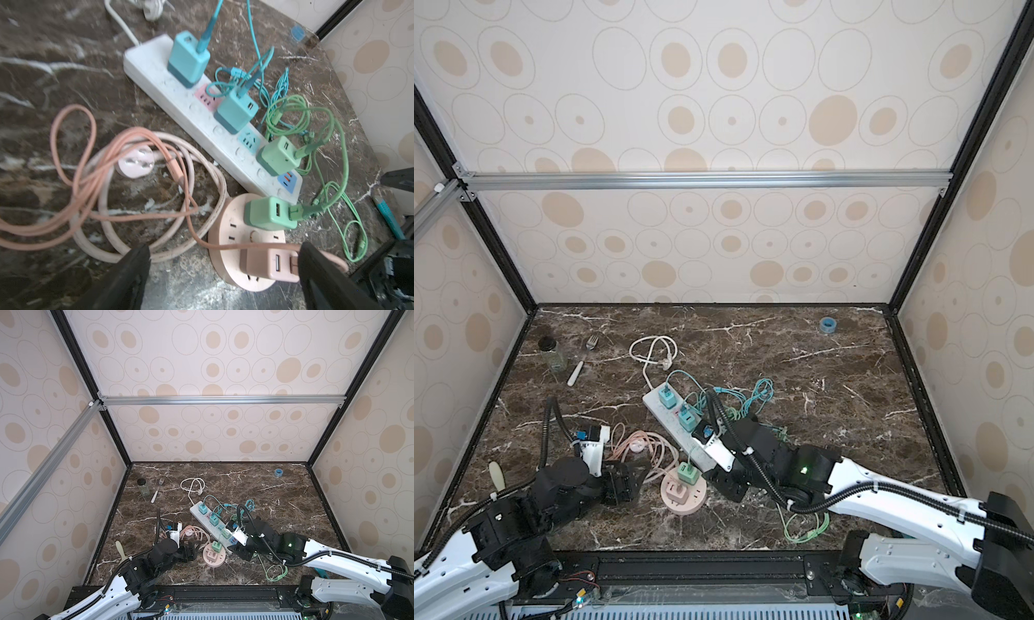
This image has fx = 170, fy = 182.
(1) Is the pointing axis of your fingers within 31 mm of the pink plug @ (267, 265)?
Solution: nope
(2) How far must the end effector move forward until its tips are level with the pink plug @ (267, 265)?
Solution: approximately 36 mm
